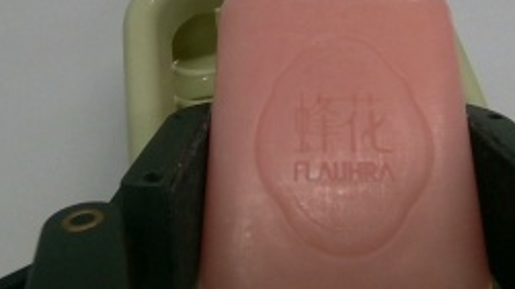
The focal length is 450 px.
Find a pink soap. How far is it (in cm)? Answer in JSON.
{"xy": [343, 263], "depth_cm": 7.2}
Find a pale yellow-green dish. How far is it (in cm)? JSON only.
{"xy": [175, 3], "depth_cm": 12.0}
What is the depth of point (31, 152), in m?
0.132
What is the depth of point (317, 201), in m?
0.075
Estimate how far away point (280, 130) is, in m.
0.079
